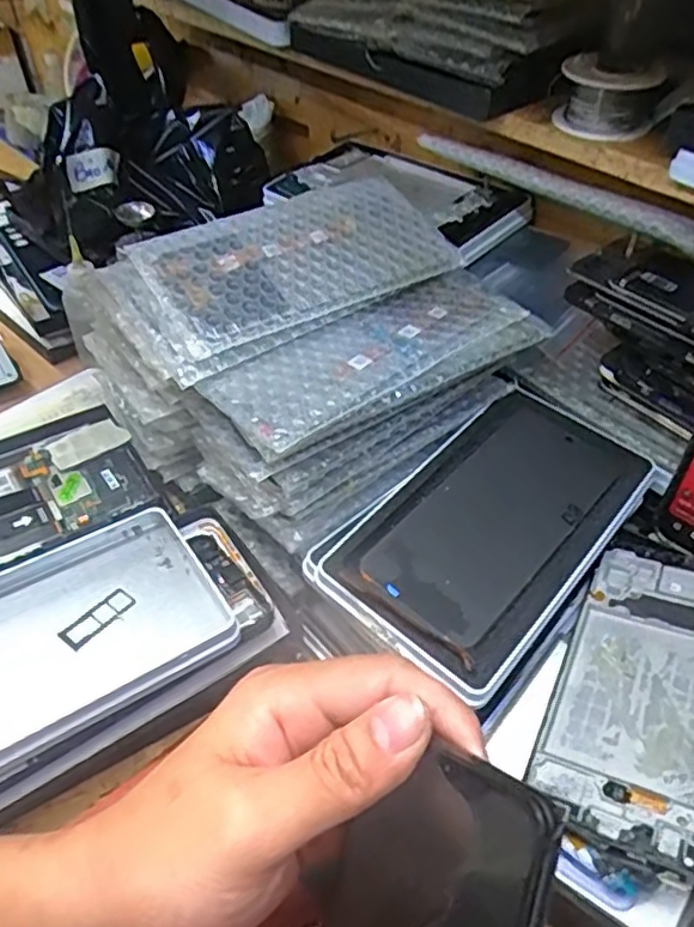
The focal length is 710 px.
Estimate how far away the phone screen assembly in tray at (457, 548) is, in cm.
36.7
